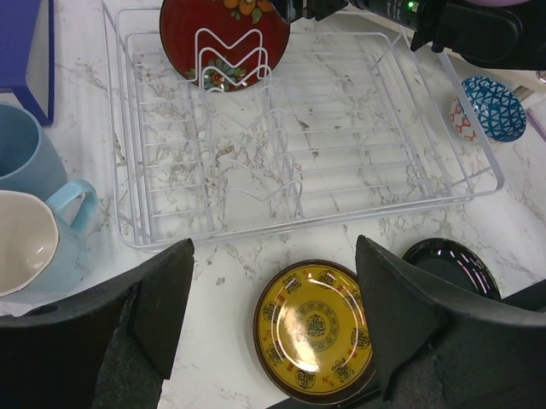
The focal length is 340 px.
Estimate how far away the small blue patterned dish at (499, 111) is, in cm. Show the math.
True size ~ 11.4 cm
Opposite edges: (482, 76), (514, 141)
Apparent size = sqrt((514 - 482)**2 + (141 - 76)**2) = 72 px
Depth = focal length * true size / apparent size = 340 * 11.4 / 72 = 53.8 cm
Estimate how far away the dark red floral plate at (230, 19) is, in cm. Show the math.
True size ~ 15.2 cm
Opposite edges: (163, 45), (286, 45)
Apparent size = 286 - 163 = 123 px
Depth = focal length * true size / apparent size = 340 * 15.2 / 123 = 42.0 cm
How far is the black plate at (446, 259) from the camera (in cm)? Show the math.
True size ~ 11.7 cm
Opposite edges: (415, 244), (494, 282)
Apparent size = sqrt((494 - 415)**2 + (282 - 244)**2) = 88 px
Depth = focal length * true size / apparent size = 340 * 11.7 / 88 = 45.2 cm
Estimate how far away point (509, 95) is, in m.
0.515
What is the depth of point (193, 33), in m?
0.386
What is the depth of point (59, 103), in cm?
41.2
